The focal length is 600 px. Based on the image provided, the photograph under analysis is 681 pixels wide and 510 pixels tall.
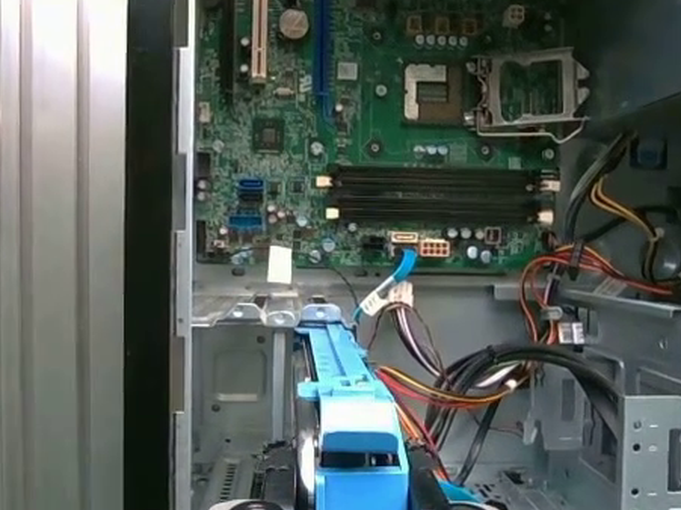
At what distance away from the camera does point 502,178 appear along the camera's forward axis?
0.405 metres

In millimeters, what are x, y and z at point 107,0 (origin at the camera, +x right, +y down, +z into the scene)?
(-160, -175, 399)

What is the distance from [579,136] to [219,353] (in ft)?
0.954

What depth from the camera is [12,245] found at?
0.397 m

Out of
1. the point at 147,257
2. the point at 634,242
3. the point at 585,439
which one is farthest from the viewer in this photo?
the point at 634,242

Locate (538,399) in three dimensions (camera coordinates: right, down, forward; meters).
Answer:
(0.121, 0.088, 0.373)

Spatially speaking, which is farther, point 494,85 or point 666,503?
point 494,85

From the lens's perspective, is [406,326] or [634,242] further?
[634,242]

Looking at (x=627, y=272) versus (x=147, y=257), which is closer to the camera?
(x=147, y=257)

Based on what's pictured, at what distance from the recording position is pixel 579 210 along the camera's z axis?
40.8 cm

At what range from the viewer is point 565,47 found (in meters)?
0.390

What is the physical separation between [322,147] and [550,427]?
22.8 centimetres

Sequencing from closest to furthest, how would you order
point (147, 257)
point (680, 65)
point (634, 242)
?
point (147, 257) < point (680, 65) < point (634, 242)

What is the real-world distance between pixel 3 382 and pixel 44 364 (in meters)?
0.031

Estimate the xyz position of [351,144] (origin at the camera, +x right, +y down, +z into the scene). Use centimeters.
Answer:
(0.7, -7.4, 40.1)

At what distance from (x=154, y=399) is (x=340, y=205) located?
0.648ft

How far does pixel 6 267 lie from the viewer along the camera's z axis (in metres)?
0.397

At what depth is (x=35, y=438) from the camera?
1.316 ft

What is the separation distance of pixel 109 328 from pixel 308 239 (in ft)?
0.497

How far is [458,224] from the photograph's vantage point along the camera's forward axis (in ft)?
1.331

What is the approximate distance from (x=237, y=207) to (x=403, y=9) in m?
0.173

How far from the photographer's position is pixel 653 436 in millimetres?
271

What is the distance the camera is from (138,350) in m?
0.237
